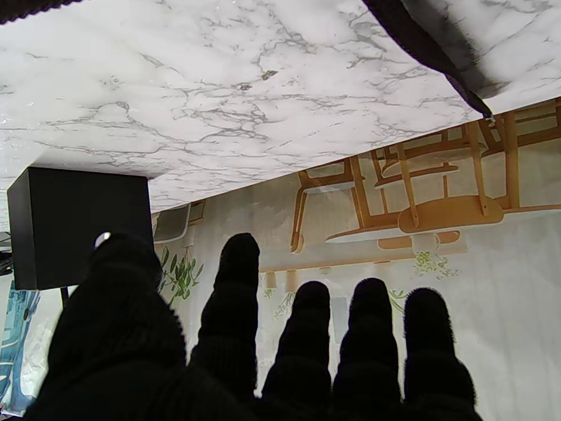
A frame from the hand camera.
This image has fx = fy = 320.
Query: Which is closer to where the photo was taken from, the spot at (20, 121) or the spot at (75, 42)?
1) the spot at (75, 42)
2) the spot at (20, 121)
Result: 1) the spot at (75, 42)
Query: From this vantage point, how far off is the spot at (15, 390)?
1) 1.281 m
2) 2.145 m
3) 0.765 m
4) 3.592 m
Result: 2) 2.145 m
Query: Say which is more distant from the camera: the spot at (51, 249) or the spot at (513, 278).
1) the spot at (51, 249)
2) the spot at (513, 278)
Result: 2) the spot at (513, 278)
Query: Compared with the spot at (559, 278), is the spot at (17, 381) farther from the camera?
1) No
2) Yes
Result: 2) Yes
